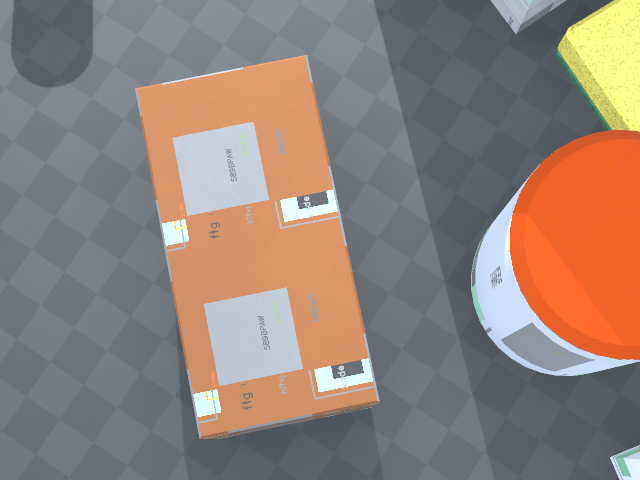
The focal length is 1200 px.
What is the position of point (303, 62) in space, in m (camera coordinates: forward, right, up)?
(0.417, -0.006, 0.062)

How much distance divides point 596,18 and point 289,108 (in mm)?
141

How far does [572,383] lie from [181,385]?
15.6cm

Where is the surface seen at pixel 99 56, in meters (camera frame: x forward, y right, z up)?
(0.501, -0.092, 0.077)

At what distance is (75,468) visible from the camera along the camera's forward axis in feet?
1.55

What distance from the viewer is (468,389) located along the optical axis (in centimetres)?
47.8

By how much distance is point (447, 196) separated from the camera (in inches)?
19.31

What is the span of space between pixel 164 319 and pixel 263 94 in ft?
0.38

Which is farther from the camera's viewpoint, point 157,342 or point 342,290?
point 157,342

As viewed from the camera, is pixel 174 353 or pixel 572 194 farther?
pixel 174 353

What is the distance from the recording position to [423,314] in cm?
48.3

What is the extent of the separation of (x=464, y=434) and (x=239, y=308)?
0.12 m

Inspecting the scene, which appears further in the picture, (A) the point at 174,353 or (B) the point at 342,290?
(A) the point at 174,353

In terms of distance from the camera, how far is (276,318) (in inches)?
15.86

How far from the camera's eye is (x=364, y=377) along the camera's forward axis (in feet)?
1.31

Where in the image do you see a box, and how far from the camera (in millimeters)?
(255,249), 407 millimeters

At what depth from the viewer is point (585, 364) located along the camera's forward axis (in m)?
0.41

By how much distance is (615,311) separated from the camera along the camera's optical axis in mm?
372
